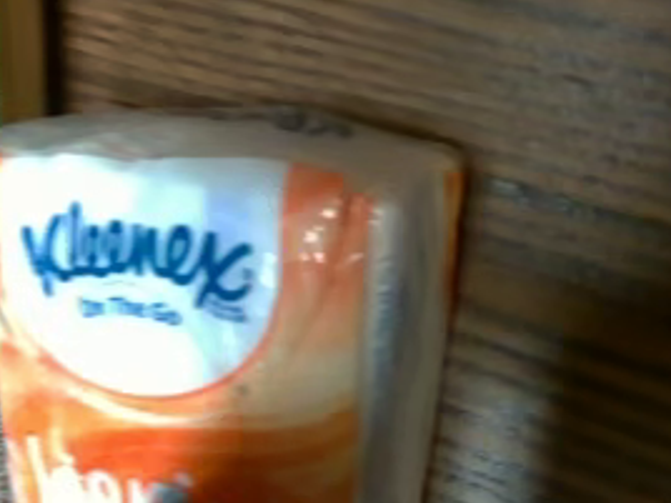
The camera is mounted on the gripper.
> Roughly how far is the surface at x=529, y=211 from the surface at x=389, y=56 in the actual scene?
2.4 cm.
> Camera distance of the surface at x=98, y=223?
8.2 cm.
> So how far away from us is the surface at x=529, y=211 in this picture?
9.3 cm.
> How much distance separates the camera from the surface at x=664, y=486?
9.6 cm.
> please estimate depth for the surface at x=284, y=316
8.0 cm.
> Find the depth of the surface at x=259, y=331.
8.1 cm.
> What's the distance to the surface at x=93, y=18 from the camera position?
10.9 cm.
